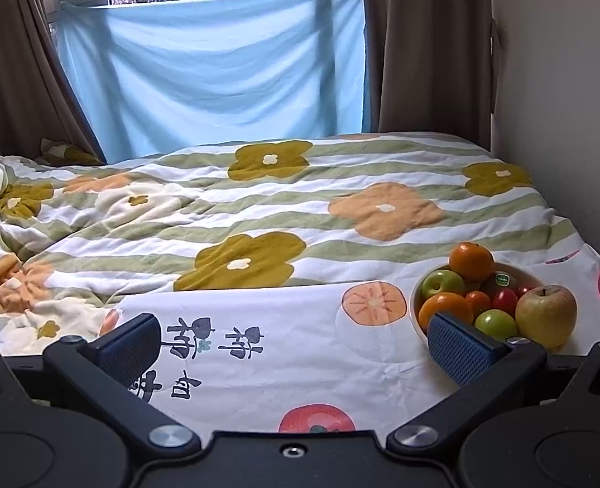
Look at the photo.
3D dist the spot at (366, 176) to the spot at (376, 223):
25 centimetres
farther target (the spot at (366, 176), the spot at (124, 156)):
the spot at (124, 156)
camera range to the spot at (76, 33):
141 centimetres
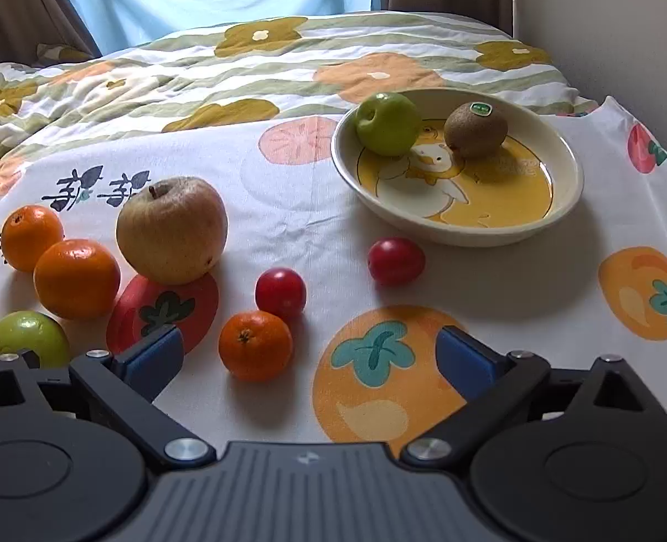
3D dist the spot at (373, 366) to the spot at (99, 19):
180 centimetres
farther target (the spot at (99, 19), the spot at (430, 152)):
the spot at (99, 19)
camera range to the spot at (383, 181):
31 centimetres
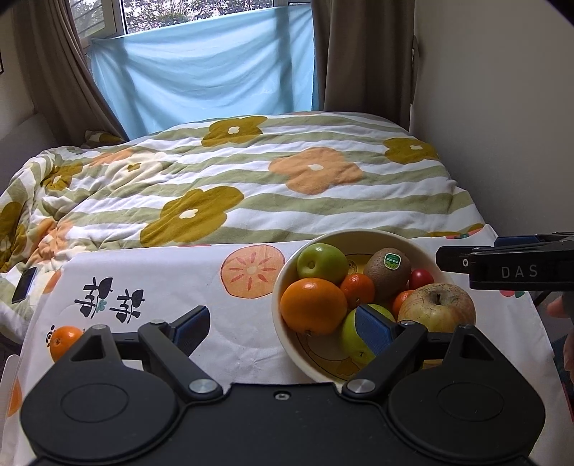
3D dist the spot at (217, 316) to the spot at (426, 166):
80 centimetres
farther target (the spot at (217, 316), the spot at (458, 149)):
the spot at (458, 149)
camera range to the spot at (426, 166):
76 centimetres
